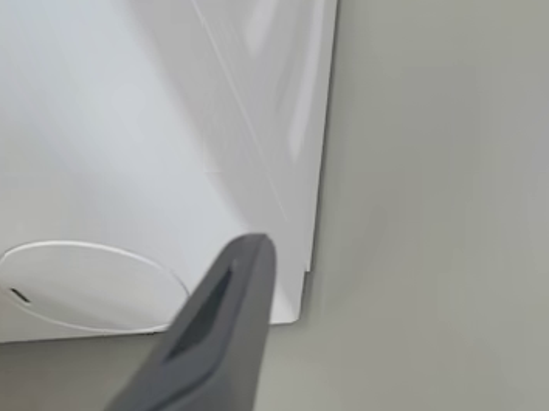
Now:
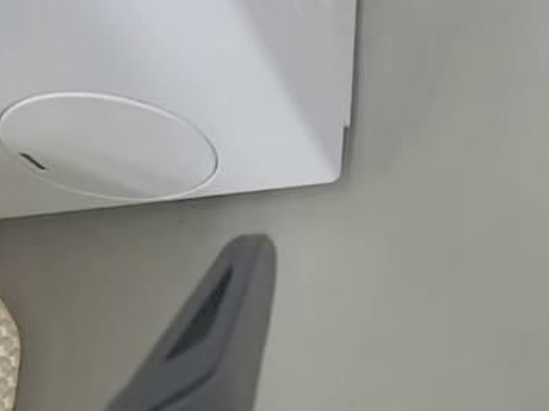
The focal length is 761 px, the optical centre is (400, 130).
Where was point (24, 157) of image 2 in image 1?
[12, 291]
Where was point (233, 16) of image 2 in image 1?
[215, 183]
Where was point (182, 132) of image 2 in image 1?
[160, 274]
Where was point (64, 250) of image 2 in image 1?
[37, 375]
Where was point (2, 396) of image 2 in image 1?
out of view
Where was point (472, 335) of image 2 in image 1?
out of view
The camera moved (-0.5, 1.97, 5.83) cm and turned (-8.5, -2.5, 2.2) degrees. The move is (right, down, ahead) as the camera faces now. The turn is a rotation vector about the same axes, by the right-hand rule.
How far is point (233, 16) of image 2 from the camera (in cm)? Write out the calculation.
In image 1: (215, 183)
Lens distortion: small
Without the rotation = (215, 183) rotated by (8.5, 2.5, -2.2) degrees = (250, 76)
Shift in y = 76 − 16 = 60 px
Pixels from centre = 76 − 130 = -54 px
Depth = (focal length × move down − pixels from centre × move ahead) / shift = (761 × 1.97 − (-54) × 5.83) / 60 = (1499.17 − (-314.82)) / 60 = 1813.99 / 60 = 30.2 cm
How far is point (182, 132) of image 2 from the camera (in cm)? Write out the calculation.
In image 1: (160, 274)
Lens distortion: small
Without the rotation = (160, 274) rotated by (8.5, 2.5, -2.2) degrees = (203, 167)
Shift in y = 167 − 132 = 35 px
Pixels from centre = 167 − 130 = 37 px
Depth = (focal length × move down − pixels from centre × move ahead) / shift = (761 × 1.97 − 37 × 5.83) / 35 = (1499.17 − 215.71) / 35 = 1283.46 / 35 = 36.7 cm
